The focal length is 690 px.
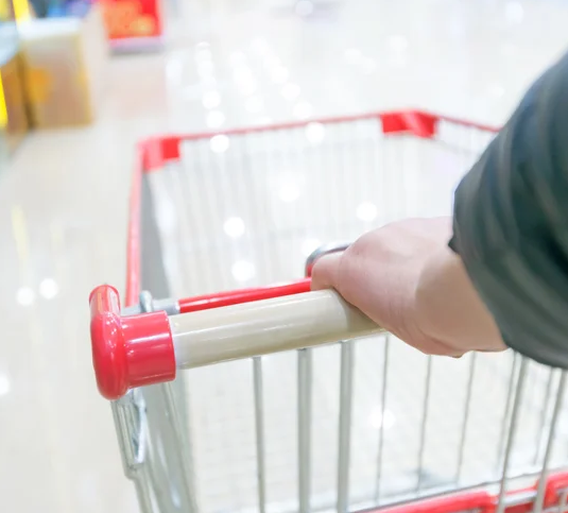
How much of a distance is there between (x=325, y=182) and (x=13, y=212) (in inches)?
62.5

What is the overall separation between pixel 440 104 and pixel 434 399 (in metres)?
3.53

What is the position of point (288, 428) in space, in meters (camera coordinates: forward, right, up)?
(1.59, 0.01, -0.39)

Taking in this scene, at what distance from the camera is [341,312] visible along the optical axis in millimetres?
630

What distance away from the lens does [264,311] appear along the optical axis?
2.01 ft

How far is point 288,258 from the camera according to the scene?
2034 mm

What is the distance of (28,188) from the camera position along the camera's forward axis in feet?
12.0

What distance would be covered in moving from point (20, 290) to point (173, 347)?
222 cm

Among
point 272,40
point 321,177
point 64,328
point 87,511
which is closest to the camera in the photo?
point 87,511

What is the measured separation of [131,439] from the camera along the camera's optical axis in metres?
0.66

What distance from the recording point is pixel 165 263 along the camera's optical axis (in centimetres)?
169

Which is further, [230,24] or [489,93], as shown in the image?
[230,24]

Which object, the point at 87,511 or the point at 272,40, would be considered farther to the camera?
the point at 272,40

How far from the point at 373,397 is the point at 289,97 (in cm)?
382

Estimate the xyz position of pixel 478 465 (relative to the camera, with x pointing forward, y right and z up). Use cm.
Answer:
(137, 38, -41)

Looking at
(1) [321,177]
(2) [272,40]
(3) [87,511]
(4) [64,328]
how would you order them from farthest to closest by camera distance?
(2) [272,40]
(1) [321,177]
(4) [64,328]
(3) [87,511]

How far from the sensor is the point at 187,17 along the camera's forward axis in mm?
8805

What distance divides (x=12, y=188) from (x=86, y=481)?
7.68ft

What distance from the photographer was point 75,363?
2.15 meters

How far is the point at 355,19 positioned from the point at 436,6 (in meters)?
1.29

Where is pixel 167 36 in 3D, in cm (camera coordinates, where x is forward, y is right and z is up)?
(757, -128, 241)

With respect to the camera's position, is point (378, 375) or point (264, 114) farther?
point (264, 114)

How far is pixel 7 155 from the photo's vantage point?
4069 mm
